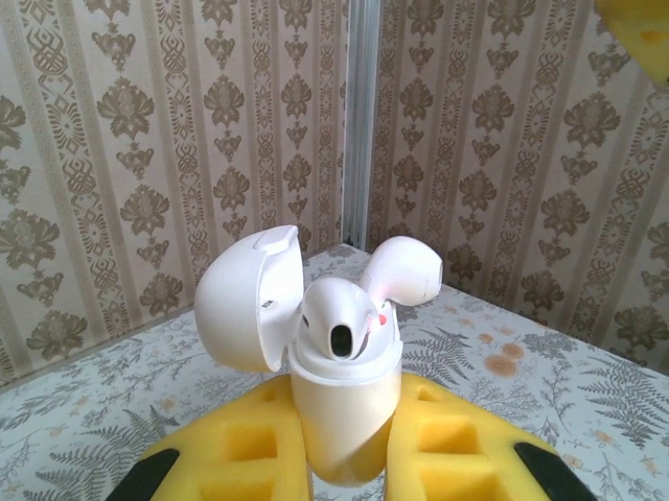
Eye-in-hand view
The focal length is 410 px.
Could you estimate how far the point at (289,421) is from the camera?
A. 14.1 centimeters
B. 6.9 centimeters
B
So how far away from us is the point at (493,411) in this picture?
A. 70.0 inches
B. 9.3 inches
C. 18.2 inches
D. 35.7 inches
C
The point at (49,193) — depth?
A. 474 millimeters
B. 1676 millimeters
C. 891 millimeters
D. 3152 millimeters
A
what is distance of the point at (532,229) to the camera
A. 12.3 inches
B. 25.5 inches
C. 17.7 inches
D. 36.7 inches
B
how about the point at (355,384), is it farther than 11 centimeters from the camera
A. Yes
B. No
B
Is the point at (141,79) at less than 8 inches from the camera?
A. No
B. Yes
A
